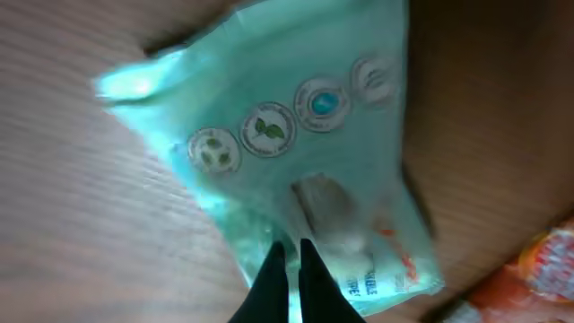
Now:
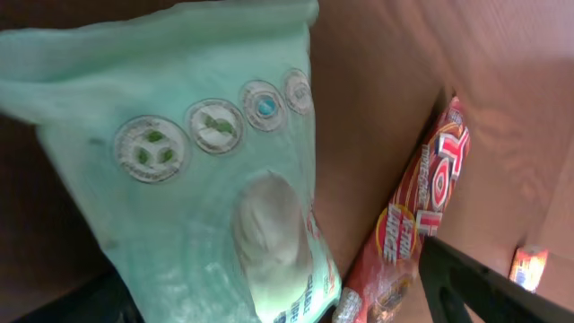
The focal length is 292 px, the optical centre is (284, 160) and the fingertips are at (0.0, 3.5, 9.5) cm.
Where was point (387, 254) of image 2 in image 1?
[542, 285]
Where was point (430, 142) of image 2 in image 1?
out of view
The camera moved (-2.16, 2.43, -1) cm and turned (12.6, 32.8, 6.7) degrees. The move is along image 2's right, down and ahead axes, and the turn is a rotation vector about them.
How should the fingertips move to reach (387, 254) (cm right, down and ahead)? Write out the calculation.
In image 1: (542, 285)
Lens distortion: small
Without the rotation = (542, 285) rotated by (-12.6, -32.8, -6.7) degrees = (352, 305)
Disparity in y = 305 - 254 = 51 px
Pixels from centre = 305 - 160 = 145 px
Depth = (focal length * move down - pixels from centre * move ahead) / disparity = (292 * 2.43 - 145 * (-1)) / 51 = (709.56 - (-145)) / 51 = 854.56 / 51 = 16.8 cm
Right of the camera = (x - centre x) * depth / focal length = (387 - 284) * 16.8 / 292 = 5.9 cm
Down from the camera = (y - centre y) * depth / focal length = (254 - 160) * 16.8 / 292 = 5.4 cm
Offset = (right, down, depth) - fingertips = (5.9, 5.4, 16.8) - (0.0, 3.5, 9.5) = (5.9, 1.9, 7.3) cm
Between the fingers? no
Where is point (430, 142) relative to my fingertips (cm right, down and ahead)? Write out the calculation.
In image 1: out of view, so can't triangulate
Estimated depth: about 17.7 cm
Right of the camera = (x - centre x) * depth / focal length = (430 - 284) * 17.7 / 292 = 8.8 cm
Down from the camera = (y - centre y) * depth / focal length = (142 - 160) * 17.7 / 292 = -1.1 cm
Offset = (right, down, depth) - fingertips = (8.8, -1.1, 17.7) - (0.0, 3.5, 9.5) = (8.8, -4.6, 8.2) cm
Between the fingers? no
